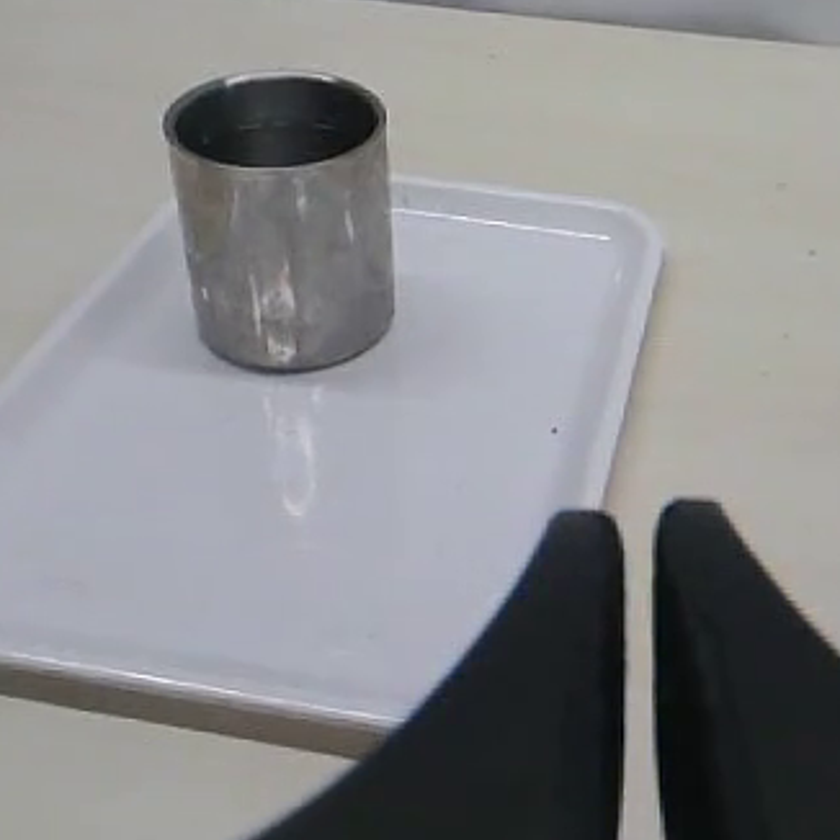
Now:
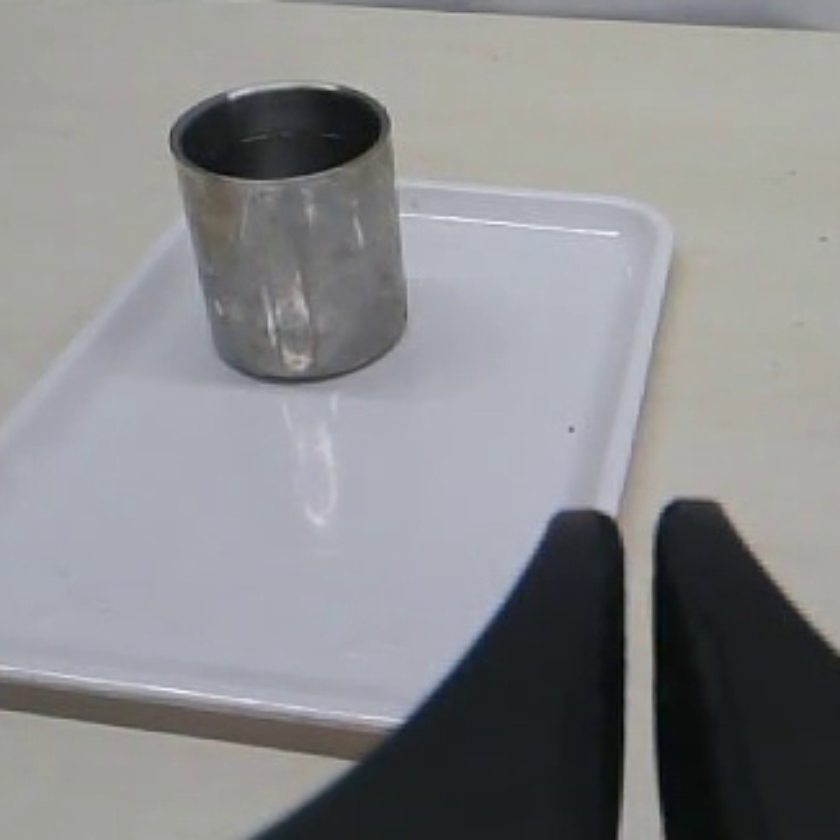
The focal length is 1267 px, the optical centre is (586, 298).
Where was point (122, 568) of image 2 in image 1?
[98, 552]
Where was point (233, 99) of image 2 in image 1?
[228, 85]
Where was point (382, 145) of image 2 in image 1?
[377, 139]
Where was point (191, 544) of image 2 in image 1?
[169, 531]
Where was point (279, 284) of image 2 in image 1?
[267, 274]
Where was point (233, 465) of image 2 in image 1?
[213, 453]
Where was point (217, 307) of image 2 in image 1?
[204, 294]
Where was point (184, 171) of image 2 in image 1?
[176, 155]
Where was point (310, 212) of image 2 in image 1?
[301, 203]
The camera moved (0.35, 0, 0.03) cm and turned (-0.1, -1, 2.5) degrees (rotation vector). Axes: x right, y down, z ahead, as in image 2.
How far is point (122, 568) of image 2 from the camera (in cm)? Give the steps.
In image 1: (98, 552)
Lens distortion: small
Without the rotation = (98, 552) rotated by (0.1, 1, -2.5) degrees = (135, 568)
Disparity in x = 135 - 122 = 13 px
Pixels from centre = 135 - 586 = -451 px
Depth = (focal length * move right - pixels from centre * move ahead) / disparity = (1267 * 0.35 - (-451) * 0.03) / 13 = (443.45 - (-13.53)) / 13 = 456.98 / 13 = 35.2 cm
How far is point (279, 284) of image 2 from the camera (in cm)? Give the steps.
In image 1: (267, 274)
Lens distortion: small
Without the rotation = (267, 274) rotated by (0.1, 1, -2.5) degrees = (290, 285)
Disparity in x = 290 - 279 = 11 px
Pixels from centre = 290 - 586 = -296 px
Depth = (focal length * move right - pixels from centre * move ahead) / disparity = (1267 * 0.35 - (-296) * 0.03) / 11 = (443.45 - (-8.88)) / 11 = 452.33 / 11 = 41.1 cm
